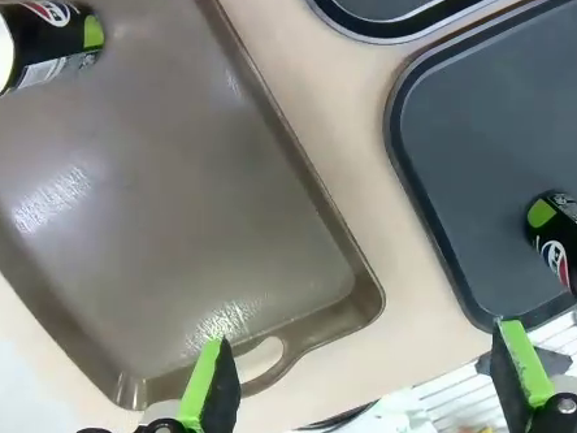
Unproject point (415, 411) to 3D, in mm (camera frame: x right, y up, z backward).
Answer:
(179, -284, -626)

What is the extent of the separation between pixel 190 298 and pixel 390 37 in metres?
0.258

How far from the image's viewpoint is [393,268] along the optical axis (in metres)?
0.371

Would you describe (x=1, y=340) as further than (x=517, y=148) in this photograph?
Yes

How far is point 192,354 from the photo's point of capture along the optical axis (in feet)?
1.359

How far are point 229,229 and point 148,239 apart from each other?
0.221 ft

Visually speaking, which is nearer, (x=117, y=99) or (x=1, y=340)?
(x=117, y=99)

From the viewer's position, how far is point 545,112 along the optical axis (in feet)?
1.015

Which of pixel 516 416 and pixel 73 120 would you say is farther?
pixel 73 120

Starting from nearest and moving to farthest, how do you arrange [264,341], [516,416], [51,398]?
[516,416] → [264,341] → [51,398]

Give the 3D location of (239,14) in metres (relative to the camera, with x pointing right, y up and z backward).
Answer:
(-0.034, 0.134, -0.295)

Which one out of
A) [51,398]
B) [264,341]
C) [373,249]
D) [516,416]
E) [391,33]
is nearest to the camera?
[516,416]

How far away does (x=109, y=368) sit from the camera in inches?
16.66

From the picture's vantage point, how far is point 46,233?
36.9 centimetres

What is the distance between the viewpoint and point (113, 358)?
423 mm

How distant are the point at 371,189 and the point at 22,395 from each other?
1.516 feet

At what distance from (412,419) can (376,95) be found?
0.507 metres

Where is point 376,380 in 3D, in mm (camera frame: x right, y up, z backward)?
(81, -156, -424)

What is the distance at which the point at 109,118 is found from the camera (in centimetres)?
32.5

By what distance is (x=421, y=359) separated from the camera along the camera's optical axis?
411mm

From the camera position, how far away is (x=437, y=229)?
0.348m

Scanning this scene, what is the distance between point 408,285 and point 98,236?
25.9 centimetres

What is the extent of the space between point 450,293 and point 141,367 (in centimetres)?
29.5
